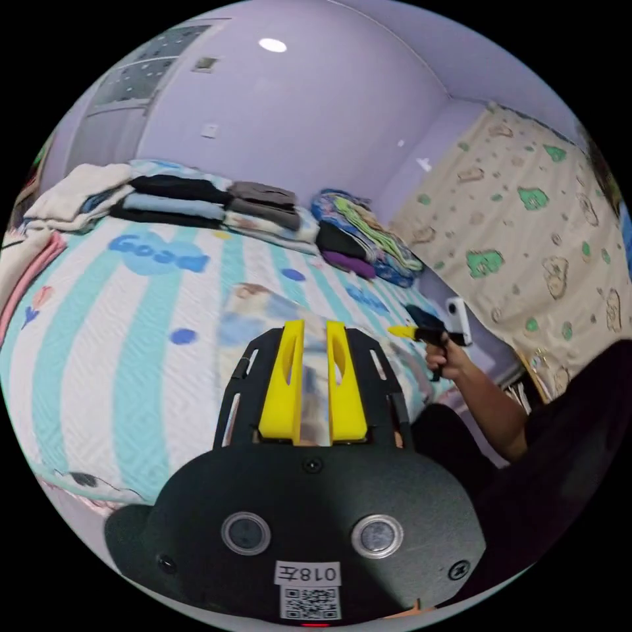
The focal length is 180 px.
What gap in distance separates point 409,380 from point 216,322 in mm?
494

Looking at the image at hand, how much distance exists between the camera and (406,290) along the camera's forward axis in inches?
51.85

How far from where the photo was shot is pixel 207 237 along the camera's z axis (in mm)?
463

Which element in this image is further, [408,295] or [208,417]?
[408,295]

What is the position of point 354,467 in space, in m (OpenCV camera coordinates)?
(0.011, 0.043, 0.044)

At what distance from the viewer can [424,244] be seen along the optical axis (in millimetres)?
1251

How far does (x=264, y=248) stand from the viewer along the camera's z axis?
0.605 metres

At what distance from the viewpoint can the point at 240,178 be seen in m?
1.214

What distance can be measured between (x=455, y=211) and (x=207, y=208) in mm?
1576

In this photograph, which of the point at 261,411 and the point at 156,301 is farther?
the point at 156,301

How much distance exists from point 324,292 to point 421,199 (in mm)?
1462

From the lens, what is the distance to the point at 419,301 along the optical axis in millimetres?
1259

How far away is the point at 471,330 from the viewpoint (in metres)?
1.038

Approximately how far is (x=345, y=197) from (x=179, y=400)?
193.3cm

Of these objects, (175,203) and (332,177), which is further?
(332,177)

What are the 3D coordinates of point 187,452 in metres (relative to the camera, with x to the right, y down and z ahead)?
(-0.137, 0.138, 0.135)

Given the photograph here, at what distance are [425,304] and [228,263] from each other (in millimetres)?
1350

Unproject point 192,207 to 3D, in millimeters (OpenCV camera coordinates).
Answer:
(-388, -351, 429)

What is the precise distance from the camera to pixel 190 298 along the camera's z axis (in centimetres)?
29.7

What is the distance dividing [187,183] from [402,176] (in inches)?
80.15

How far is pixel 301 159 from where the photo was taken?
4.156ft

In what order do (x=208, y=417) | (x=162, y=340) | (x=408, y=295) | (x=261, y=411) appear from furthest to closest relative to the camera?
(x=408, y=295) > (x=162, y=340) > (x=208, y=417) > (x=261, y=411)

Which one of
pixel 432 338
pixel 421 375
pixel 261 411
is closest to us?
pixel 261 411
